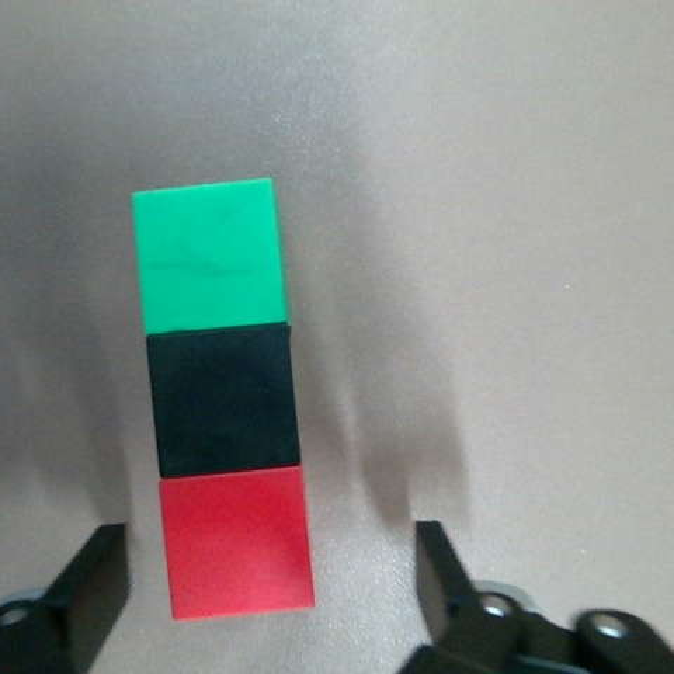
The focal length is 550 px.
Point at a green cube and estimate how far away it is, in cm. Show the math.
Pixel: (205, 252)
Opposite edges: (202, 185), (216, 328)
Apparent span = sqrt((216 - 202)^2 + (328 - 185)^2) = 144 px
Actual span ≈ 3.5 cm
Distance = focal length * actual span / apparent span = 550 * 3.5 / 144 = 13.4 cm
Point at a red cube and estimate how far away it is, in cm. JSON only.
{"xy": [238, 541], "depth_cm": 12.8}
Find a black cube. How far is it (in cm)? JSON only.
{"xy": [223, 396], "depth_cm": 13.0}
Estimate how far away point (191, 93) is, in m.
0.169
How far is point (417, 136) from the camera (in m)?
0.171
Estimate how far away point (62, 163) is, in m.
0.167
